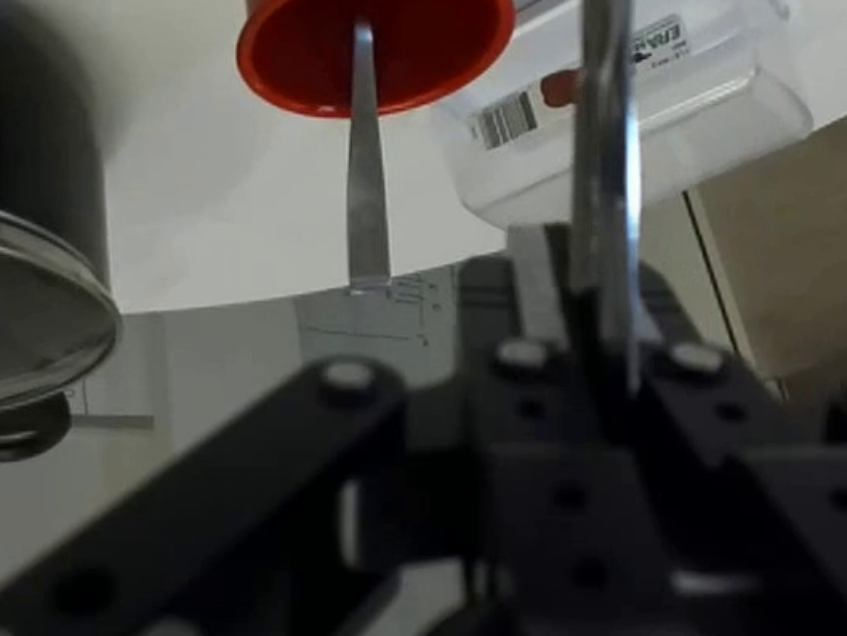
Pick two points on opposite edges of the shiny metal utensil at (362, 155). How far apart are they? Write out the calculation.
Real span ≈ 9.6 cm
Opposite edges: (355, 24), (370, 288)
Span in the image = √((370 − 355)² + (288 − 24)²) = 264 px
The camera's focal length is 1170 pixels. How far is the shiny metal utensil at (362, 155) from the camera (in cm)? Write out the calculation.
Depth = focal length × real span / span in the image = 1170 × 9.6 / 264 = 42.5 cm
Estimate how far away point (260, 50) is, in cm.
38.5
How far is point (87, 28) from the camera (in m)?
0.479
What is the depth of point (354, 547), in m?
0.117
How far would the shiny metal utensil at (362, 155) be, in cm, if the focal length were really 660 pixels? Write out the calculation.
Depth = focal length × real span / span in the image = 660 × 9.6 / 264 = 24.0 cm
